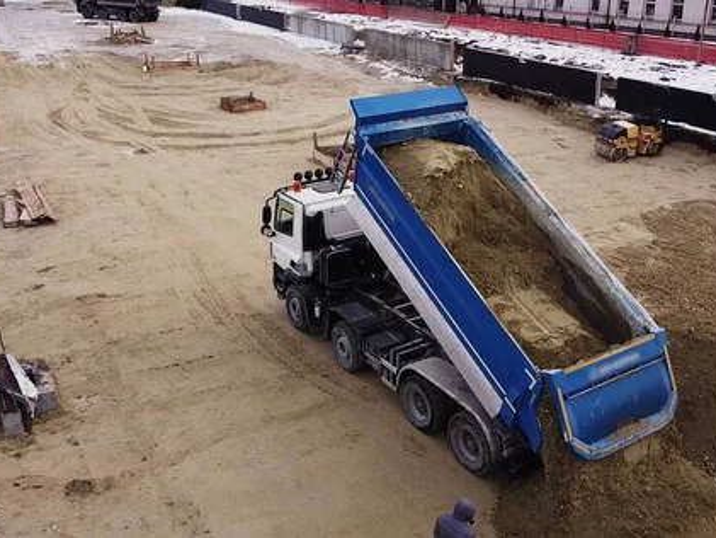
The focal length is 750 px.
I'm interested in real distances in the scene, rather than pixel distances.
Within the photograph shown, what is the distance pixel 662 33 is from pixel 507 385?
111ft

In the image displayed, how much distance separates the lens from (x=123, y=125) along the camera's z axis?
2556 centimetres

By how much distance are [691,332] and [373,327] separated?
4217 millimetres

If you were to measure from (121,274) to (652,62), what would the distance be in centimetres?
2459

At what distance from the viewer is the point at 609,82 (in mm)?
26691

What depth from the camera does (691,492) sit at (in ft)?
24.0

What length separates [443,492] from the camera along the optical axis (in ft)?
27.9

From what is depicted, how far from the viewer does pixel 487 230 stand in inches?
373

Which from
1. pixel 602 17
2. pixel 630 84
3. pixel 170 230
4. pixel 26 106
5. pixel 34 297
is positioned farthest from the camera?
pixel 602 17

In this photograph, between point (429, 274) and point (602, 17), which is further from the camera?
point (602, 17)

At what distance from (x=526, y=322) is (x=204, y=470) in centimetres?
419

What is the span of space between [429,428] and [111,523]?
381 centimetres

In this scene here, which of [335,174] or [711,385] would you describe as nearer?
[711,385]

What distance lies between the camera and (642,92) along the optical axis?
23.1 m

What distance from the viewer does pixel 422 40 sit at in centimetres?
3412

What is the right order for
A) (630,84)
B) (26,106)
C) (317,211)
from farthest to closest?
(26,106), (630,84), (317,211)

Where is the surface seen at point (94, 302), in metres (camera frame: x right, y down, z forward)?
(-4.67, 0.59, 13.43)

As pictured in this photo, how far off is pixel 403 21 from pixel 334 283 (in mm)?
41424

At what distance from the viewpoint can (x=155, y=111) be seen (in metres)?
27.0

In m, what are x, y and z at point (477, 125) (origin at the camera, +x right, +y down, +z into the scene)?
(1.62, -1.95, 10.13)

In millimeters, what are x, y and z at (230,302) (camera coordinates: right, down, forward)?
(-2258, 588, 13351)

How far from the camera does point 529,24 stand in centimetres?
3817

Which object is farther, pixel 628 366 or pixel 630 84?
pixel 630 84
